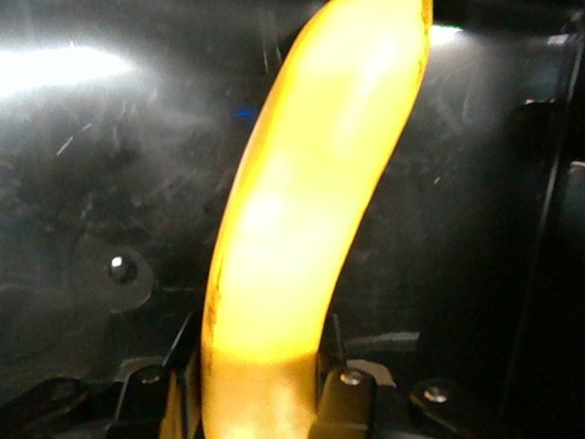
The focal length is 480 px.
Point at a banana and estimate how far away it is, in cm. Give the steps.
Location: (342, 96)
Endpoints: (232, 188), (356, 228)
Apparent size = sqrt((356 - 232)**2 + (228 - 188)**2) = 130 px
Actual size ~ 3.4 cm
Depth = focal length * actual size / apparent size = 480 * 3.4 / 130 = 12.6 cm
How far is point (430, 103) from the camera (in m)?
0.168
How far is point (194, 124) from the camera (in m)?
0.164
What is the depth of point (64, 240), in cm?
16.8
